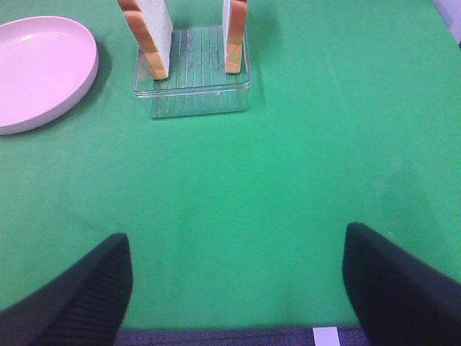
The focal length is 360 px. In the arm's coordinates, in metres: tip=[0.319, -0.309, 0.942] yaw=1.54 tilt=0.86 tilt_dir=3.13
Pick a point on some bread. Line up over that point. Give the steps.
Bread: at (148, 17)
Going straight down, the gripper lands at: (229, 317)
Gap right in the image ≈ -0.084 m
Gap up in the image ≈ 0.284 m
Image right, in the arm's axes = (cos(yaw), sin(yaw)) = (cos(1.54), sin(1.54)) = (0.031, 1.000)
Image up, in the arm's axes = (-sin(yaw), cos(yaw)) = (-1.000, 0.031)
Move = gap right × image right + gap up × image up = -0.084 × (0.031, 1.000) + 0.284 × (-1.000, 0.031) = (-0.287, -0.075) m
Target = tip + move = (0.319, -0.309) + (-0.287, -0.075) = (0.032, -0.384) m
Length of the move = √((-0.287)² + (-0.075)²) = 0.297 m
Already lined up (within 0.02 m)? 0.297 ≥ 0.02, so no
